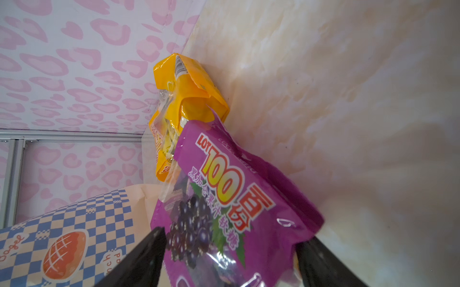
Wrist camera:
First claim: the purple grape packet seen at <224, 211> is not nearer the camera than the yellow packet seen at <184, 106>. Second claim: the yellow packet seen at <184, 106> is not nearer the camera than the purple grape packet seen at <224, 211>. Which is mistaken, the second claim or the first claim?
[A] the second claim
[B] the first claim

B

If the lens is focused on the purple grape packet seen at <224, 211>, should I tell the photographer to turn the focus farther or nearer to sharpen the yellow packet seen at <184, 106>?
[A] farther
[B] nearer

A

